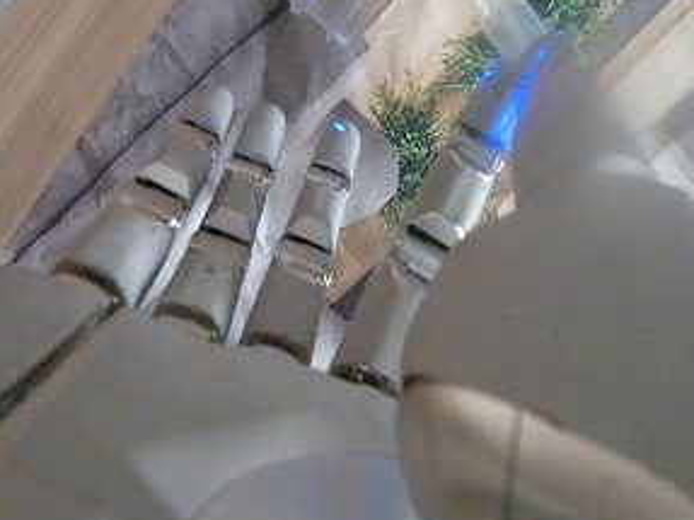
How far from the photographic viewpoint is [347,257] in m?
0.563

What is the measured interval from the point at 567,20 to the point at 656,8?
0.084m

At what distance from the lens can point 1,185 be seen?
1.283ft

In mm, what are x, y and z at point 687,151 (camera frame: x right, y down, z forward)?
(334, -101, 544)

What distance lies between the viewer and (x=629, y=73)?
0.524 metres

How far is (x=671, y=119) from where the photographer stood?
1.757 ft

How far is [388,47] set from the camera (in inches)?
19.03

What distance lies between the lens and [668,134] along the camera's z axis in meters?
0.540

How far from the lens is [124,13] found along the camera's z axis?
376 millimetres

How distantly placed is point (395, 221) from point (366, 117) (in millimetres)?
98

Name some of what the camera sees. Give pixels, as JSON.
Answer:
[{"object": "thin clear pipette", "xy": [501, 90]}]

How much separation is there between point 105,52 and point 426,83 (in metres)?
0.280

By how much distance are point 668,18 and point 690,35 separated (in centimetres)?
2.6

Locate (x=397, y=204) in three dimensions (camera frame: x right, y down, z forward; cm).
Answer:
(4.8, -5.1, 52.2)

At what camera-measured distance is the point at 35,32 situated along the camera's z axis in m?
0.276
